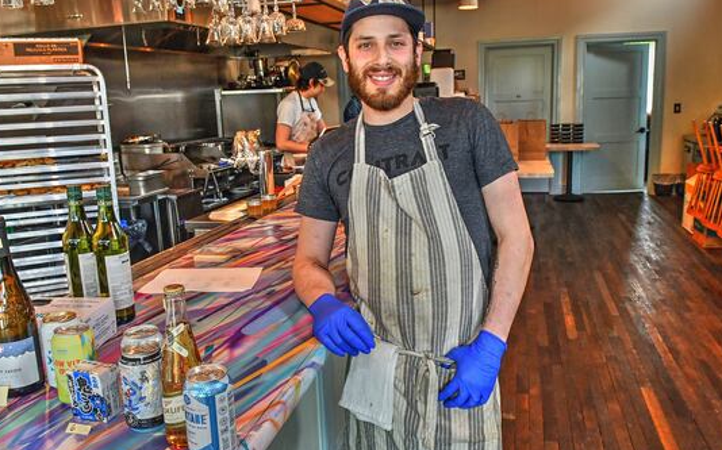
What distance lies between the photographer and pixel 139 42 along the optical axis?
568cm

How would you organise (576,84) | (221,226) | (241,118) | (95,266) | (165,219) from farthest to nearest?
(576,84), (241,118), (165,219), (221,226), (95,266)

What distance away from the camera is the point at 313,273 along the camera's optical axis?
5.71ft

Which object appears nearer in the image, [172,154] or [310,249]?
[310,249]

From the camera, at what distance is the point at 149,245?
13.9 ft

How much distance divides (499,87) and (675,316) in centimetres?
597

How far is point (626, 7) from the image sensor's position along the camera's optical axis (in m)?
8.98

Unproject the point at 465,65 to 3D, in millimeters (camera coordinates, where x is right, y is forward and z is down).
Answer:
(1560, 9676, -2375)

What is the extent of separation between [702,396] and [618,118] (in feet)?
23.0

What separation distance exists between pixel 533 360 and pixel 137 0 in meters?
2.77

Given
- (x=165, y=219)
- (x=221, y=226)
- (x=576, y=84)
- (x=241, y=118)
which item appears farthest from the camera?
(x=576, y=84)

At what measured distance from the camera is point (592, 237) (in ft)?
22.4

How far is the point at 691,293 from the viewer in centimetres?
482

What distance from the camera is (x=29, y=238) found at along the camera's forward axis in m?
3.54

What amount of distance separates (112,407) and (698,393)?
3026mm

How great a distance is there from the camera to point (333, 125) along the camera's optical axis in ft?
31.9

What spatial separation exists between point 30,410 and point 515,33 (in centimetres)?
921

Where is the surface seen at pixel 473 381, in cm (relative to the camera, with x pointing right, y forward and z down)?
(26, 151, 36)

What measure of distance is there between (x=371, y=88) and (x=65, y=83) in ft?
7.79

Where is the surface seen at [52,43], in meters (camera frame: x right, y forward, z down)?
(-1.57, 3.32, -0.92)

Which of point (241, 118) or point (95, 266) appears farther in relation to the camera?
point (241, 118)

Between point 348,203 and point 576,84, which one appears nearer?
point 348,203

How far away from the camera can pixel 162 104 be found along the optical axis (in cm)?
672
